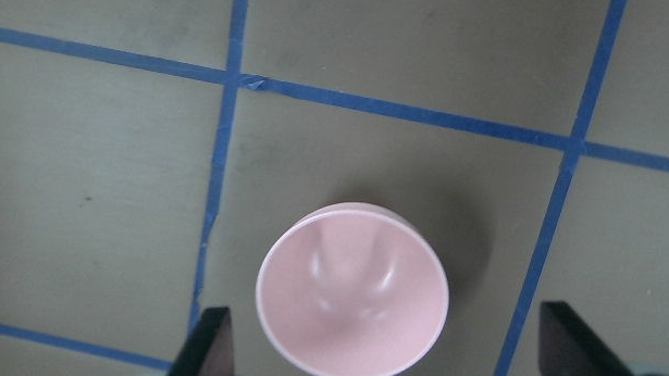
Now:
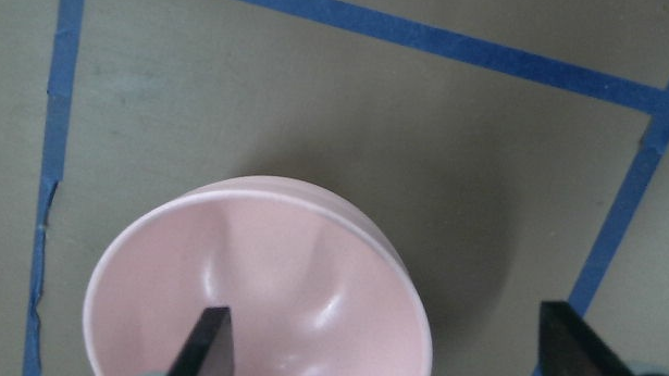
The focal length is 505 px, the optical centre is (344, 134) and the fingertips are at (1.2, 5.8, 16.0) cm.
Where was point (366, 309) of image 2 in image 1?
[409, 276]
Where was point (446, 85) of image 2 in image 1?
[445, 142]
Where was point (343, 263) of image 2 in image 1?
[392, 250]
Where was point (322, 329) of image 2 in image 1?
[382, 292]
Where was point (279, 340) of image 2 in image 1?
[356, 301]
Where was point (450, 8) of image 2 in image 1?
[444, 100]
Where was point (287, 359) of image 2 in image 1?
[363, 312]
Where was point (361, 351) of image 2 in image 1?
[407, 302]
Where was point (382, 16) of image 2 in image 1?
[406, 107]
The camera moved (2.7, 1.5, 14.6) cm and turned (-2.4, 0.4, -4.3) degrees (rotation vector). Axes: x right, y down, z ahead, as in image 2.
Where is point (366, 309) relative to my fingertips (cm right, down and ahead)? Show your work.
Match in image 1: (409, 276)
Lens distortion: small
Without the rotation = (409, 276) rotated by (2.4, -0.4, 4.3) degrees = (395, 258)
Shift in y = 258 - 309 = -51 px
Pixels from centre = 258 - 134 = 124 px
Depth = (focal length · move down - pixels from centre · move ahead) / shift = (505 · 1.5 - 124 · 14.6) / (-51) = (757.5 - 1810.4) / (-51) = -1052.9 / (-51) = 20.6 cm
Right of the camera = (x - centre x) · depth / focal length = (366 - 344) · 20.6 / 505 = 0.9 cm
Down from the camera = (y - centre y) · depth / focal length = (309 - 134) · 20.6 / 505 = 7.1 cm
Offset = (right, down, depth) - fingertips = (0.9, 7.1, 20.6) - (1.2, 5.8, 16.0) = (-0.3, 1.3, 4.6) cm
Between the fingers? no
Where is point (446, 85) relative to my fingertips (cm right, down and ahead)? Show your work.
Match in image 1: (445, 142)
Lens distortion: small
Without the rotation = (445, 142) rotated by (2.4, -0.4, 4.3) degrees = (441, 128)
Shift in y = 128 - 85 = 43 px
Pixels from centre = 128 - 134 = -6 px
Depth = (focal length · move down - pixels from centre · move ahead) / shift = (505 · 1.5 - (-6) · 14.6) / 43 = (757.5 - (-87.6)) / 43 = 845.1 / 43 = 19.7 cm
Right of the camera = (x - centre x) · depth / focal length = (446 - 344) · 19.7 / 505 = 4.0 cm
Down from the camera = (y - centre y) · depth / focal length = (85 - 134) · 19.7 / 505 = -1.9 cm
Offset = (right, down, depth) - fingertips = (4.0, -1.9, 19.7) - (1.2, 5.8, 16.0) = (2.8, -7.7, 3.7) cm
Between the fingers? no
